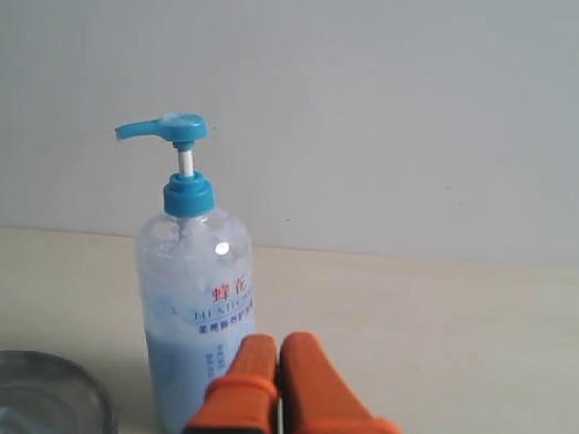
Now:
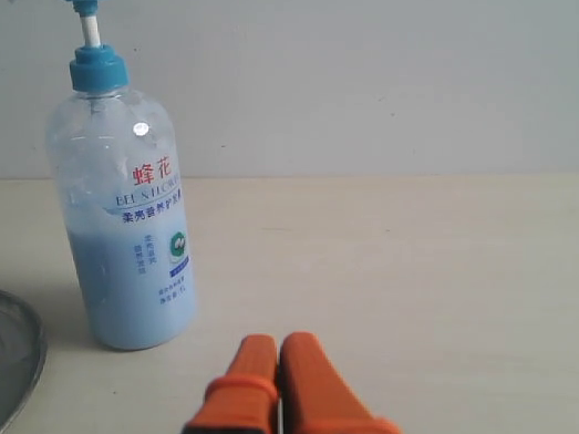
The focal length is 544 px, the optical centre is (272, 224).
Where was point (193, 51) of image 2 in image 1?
[267, 134]
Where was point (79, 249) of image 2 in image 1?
[155, 350]
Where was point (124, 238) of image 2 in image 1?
[198, 347]
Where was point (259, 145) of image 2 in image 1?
[322, 223]
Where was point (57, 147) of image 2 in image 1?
[145, 262]
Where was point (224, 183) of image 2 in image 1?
[285, 256]
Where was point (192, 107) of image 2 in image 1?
[261, 184]
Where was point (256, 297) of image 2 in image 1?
hidden
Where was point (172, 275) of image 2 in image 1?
hidden
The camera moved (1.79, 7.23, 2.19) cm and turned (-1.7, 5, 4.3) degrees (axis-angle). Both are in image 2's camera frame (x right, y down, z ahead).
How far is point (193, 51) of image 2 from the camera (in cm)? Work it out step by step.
Match in image 1: (267, 134)
Lens distortion: small
With the camera's turn undone = (267, 134) rotated by (1.7, -5, -4.3) degrees = (212, 119)
Disparity in y = 119 − 51 = 68 px
Pixels from centre = 119 − 224 = -105 px
Depth = (focal length × move down − pixels from centre × move ahead) / disparity = (544 × 7.23 − (-105) × 2.19) / 68 = (3933.12 − (-229.95)) / 68 = 4163.07 / 68 = 61.2 cm
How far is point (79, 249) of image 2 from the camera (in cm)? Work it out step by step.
Match in image 1: (155, 350)
Lens distortion: small
With the camera's turn undone = (155, 350) rotated by (1.7, -5, -4.3) degrees = (115, 346)
Disparity in y = 346 − 249 = 97 px
Pixels from centre = 346 − 224 = 122 px
Depth = (focal length × move down − pixels from centre × move ahead) / disparity = (544 × 7.23 − 122 × 2.19) / 97 = (3933.12 − 267.18) / 97 = 3665.94 / 97 = 37.8 cm
